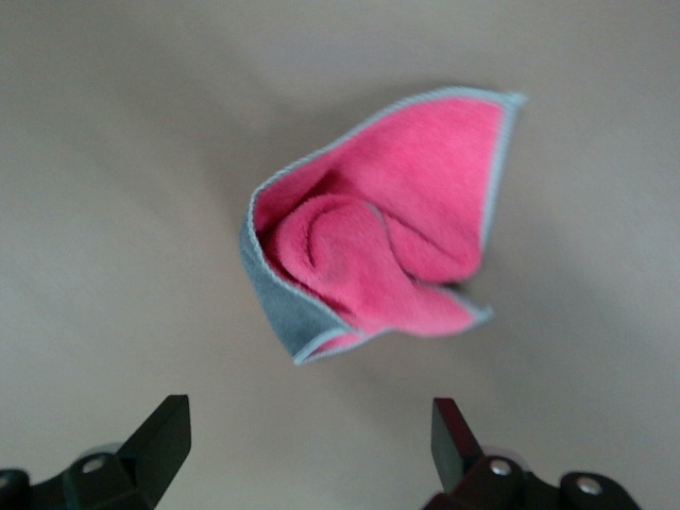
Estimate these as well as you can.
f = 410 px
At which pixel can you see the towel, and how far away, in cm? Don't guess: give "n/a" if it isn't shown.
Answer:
(387, 233), 22.3 cm
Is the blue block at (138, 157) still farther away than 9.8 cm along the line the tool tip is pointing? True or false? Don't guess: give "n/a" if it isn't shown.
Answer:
n/a
